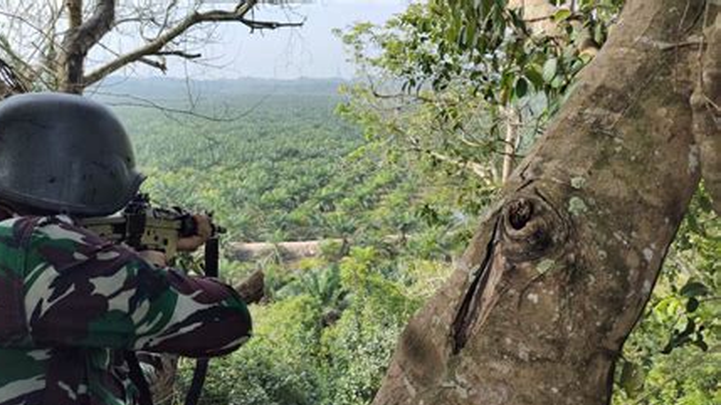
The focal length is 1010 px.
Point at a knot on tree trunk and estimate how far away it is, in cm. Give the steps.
Pixel: (530, 229)
Endpoints: (501, 251), (555, 210)
Apparent size = √((555 - 501)² + (251 - 210)²) = 68 px
Real size ≈ 9.0 cm
Distance = focal length × real size / apparent size = 1010 × 9.0 / 68 = 133.7 cm
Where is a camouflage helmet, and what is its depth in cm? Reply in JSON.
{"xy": [54, 155], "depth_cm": 169.9}
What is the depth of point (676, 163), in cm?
140.1
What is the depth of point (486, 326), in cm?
136.7
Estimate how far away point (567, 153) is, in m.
1.411
